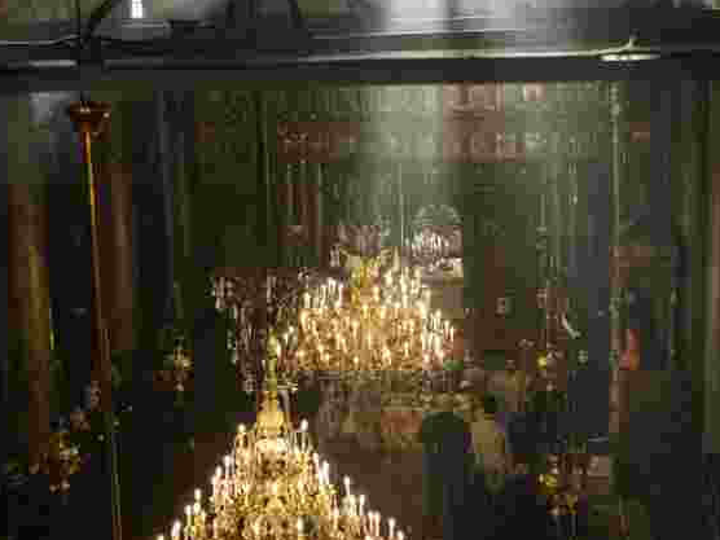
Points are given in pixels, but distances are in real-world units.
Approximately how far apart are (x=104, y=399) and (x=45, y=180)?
43.2 ft

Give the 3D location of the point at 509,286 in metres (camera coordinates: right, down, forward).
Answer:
(2.28, 0.25, 16.20)

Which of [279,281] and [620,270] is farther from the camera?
[620,270]

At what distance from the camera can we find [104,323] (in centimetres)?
271

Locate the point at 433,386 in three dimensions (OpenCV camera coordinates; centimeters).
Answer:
(78, 124, 1139)

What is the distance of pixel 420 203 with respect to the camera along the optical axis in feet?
54.0

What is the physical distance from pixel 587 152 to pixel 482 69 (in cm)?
1215

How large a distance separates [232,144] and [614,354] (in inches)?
269

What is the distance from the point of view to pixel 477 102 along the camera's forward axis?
49.0 feet

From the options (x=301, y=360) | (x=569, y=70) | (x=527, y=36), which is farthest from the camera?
(x=301, y=360)

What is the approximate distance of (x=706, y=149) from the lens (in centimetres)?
1428

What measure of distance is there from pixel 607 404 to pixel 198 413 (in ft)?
16.7

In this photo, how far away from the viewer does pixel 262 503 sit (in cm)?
659

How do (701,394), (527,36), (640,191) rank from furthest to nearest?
(640,191)
(701,394)
(527,36)

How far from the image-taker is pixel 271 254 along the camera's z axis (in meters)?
16.7

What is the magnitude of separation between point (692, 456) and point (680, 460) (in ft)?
0.84

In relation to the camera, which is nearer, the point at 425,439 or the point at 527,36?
the point at 527,36

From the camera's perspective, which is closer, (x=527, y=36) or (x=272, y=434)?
(x=527, y=36)

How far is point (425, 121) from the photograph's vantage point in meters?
15.3

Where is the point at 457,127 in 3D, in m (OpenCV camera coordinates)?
(1.41, -2.05, 15.21)

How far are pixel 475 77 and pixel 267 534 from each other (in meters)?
4.10

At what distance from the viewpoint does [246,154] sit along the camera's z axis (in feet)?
54.0

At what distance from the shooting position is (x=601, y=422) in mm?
13011
